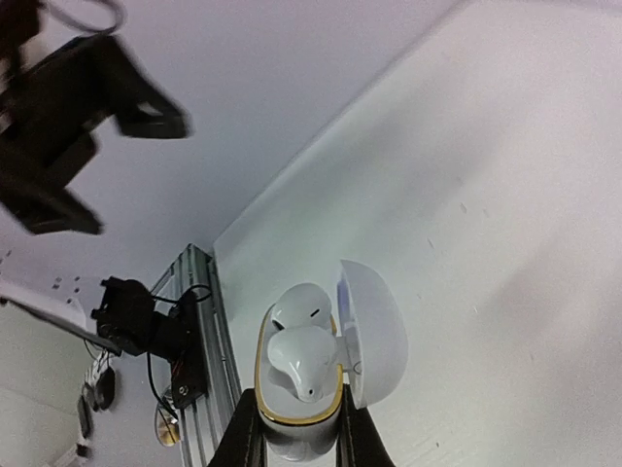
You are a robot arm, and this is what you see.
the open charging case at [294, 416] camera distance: 7 cm
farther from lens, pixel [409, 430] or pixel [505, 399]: Pixel [409, 430]
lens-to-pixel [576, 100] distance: 26 cm
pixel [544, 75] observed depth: 30 cm
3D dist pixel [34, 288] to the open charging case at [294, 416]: 42 cm
